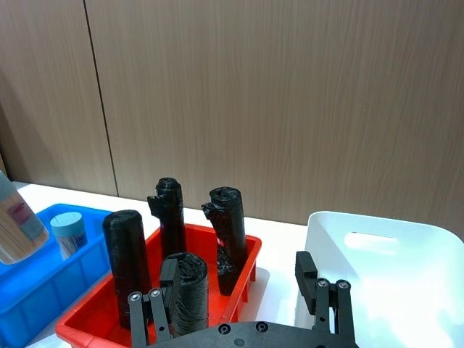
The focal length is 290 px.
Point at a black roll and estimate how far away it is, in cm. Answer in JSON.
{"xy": [123, 226], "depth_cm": 32.6}
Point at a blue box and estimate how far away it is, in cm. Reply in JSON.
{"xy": [39, 286], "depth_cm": 36.0}
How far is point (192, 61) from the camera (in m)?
0.573
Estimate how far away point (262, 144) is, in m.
0.592
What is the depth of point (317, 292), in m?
0.133
